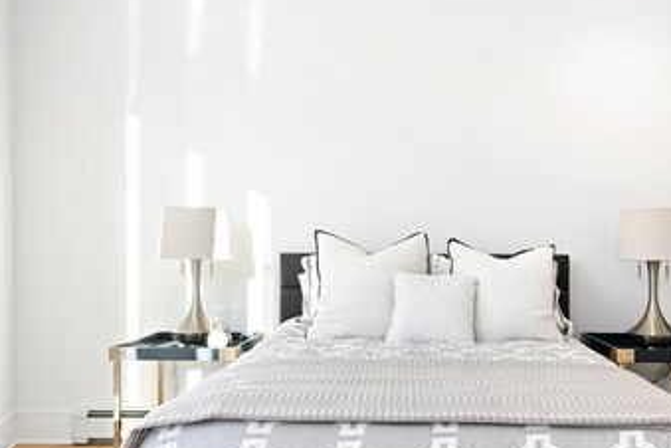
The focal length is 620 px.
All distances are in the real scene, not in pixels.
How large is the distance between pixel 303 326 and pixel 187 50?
5.82 ft

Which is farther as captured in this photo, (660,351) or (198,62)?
(198,62)

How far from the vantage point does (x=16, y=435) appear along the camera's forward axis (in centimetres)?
357

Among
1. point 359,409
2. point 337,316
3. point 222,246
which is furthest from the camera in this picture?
point 222,246

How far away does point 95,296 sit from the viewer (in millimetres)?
3610

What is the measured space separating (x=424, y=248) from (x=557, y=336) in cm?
76

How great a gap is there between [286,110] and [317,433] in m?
2.43

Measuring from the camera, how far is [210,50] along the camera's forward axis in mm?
3654

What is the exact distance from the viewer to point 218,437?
1.49 m

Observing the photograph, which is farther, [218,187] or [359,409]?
[218,187]

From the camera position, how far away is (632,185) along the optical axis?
3417 mm

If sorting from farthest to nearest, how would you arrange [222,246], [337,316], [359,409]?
[222,246]
[337,316]
[359,409]

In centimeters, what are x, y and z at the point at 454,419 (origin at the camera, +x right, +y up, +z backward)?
(29, -47, -144)

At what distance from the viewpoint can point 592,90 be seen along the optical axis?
3462 millimetres

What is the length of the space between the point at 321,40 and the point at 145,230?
147cm

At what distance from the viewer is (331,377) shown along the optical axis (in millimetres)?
1805

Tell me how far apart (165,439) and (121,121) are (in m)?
2.51

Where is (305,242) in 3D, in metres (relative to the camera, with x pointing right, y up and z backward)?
(-0.16, -0.11, -3.53)

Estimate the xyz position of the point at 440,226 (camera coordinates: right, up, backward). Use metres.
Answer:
(0.61, -0.02, -3.48)

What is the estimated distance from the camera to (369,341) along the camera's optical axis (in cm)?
258

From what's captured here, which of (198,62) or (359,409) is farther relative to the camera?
(198,62)

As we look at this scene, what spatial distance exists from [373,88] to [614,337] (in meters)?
1.92

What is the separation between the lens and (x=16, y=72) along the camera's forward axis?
3.70 m
